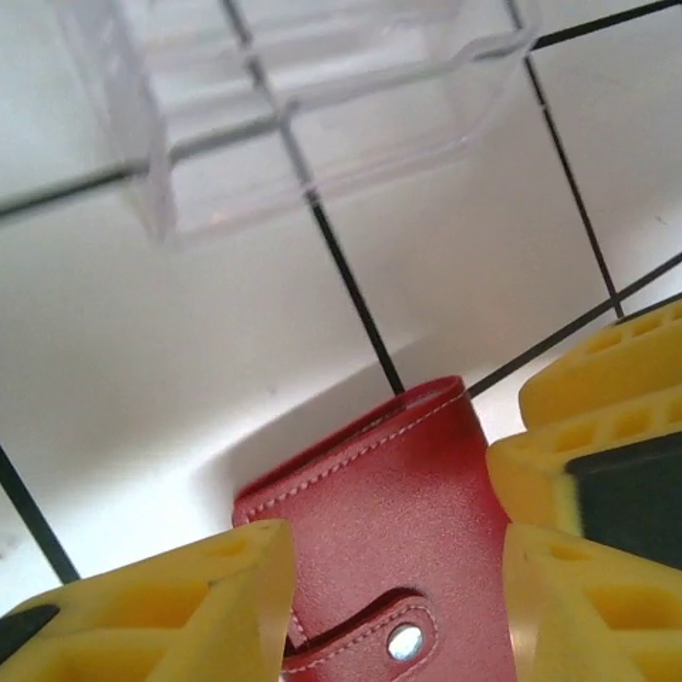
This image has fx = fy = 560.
Say how far the tool tip is from the wallet. I need it in cm.
About 6.0 centimeters.

